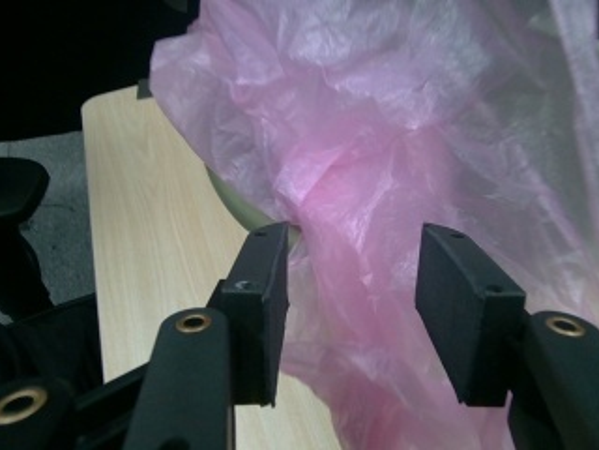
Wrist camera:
Query: Point (x=109, y=19) and point (x=152, y=173): distance? Use centimetres. Return JSON.
Result: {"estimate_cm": 84.8}
Query: Point (x=83, y=175) and point (x=81, y=263): distance? Use centimetres. Return JSON.
Result: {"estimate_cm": 37.4}
Query: Point (x=27, y=304) and point (x=102, y=282): distance? Use centimetres. Return JSON.
Result: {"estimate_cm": 32.0}
Query: What depth does the camera see point (x=109, y=19) at? Use centimetres. Return JSON.
Result: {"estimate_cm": 107.8}
Query: Compute the depth of point (x=81, y=263) in camera coordinates. Use centimetres. Return JSON.
Result: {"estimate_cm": 120.9}
Query: For this image, determine the depth of point (x=102, y=282). Use centimetres. Return JSON.
Result: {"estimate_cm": 37.9}
Query: Point (x=148, y=385) — depth? Use centimetres. Return JSON.
Result: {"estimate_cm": 5.6}
Query: What's the distance to point (x=27, y=304) from the camera position? Use centimetres. Return JSON.
Result: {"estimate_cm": 60.5}
